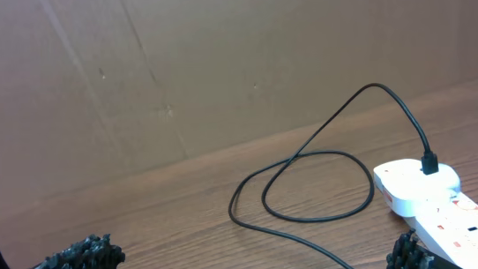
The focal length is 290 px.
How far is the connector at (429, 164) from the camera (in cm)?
30.3
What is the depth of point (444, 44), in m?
0.570
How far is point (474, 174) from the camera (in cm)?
35.9
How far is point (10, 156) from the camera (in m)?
0.640
